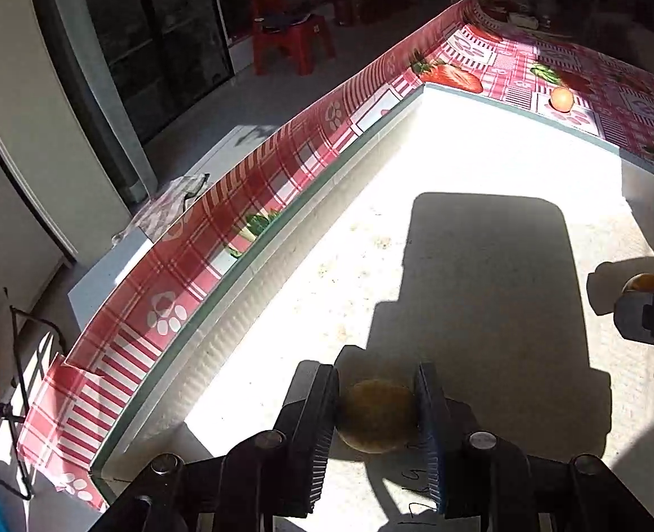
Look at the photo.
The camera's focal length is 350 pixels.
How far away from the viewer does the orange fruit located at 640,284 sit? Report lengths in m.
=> Seen from the camera, the orange fruit located at 640,284 lies at a depth of 0.097 m.
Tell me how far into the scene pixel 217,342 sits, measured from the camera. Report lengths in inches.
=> Pixel 217,342 sits 5.2 in from the camera.
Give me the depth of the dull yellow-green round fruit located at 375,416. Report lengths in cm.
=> Along the camera's viewing axis, the dull yellow-green round fruit located at 375,416 is 9.6 cm out.
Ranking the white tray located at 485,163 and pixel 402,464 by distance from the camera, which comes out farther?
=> Between the white tray located at 485,163 and pixel 402,464, the object deeper in the scene is the white tray located at 485,163.
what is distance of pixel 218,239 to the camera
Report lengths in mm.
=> Pixel 218,239 appears at a camera distance of 153 mm.
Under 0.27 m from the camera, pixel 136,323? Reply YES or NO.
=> YES
